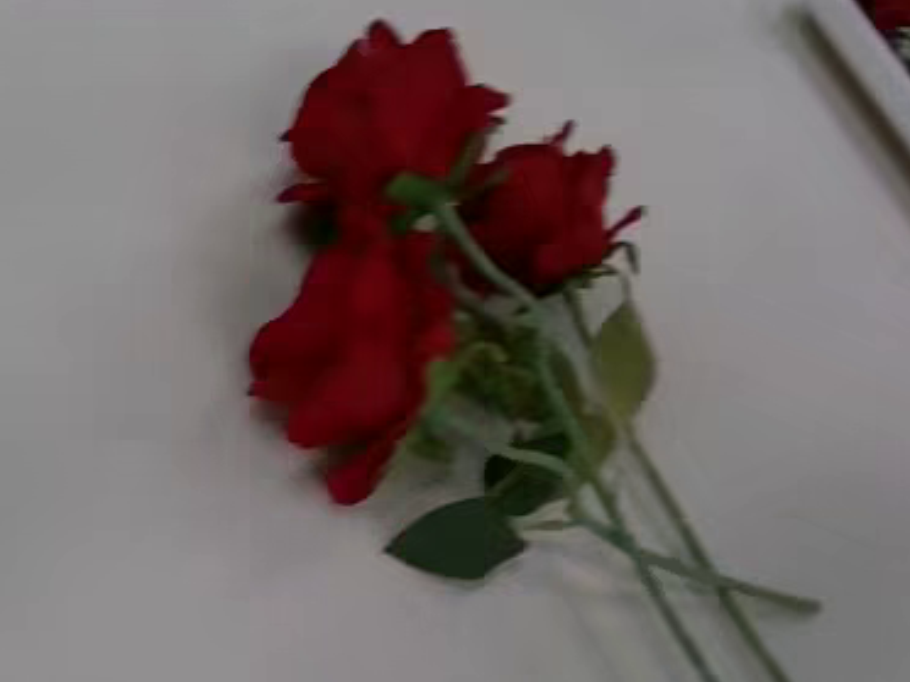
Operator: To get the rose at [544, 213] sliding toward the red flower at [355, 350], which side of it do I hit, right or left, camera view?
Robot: right
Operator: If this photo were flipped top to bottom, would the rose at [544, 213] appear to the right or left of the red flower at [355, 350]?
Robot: right
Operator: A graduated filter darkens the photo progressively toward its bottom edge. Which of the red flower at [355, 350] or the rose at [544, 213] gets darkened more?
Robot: the red flower
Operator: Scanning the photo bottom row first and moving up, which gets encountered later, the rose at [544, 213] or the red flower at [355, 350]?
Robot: the rose
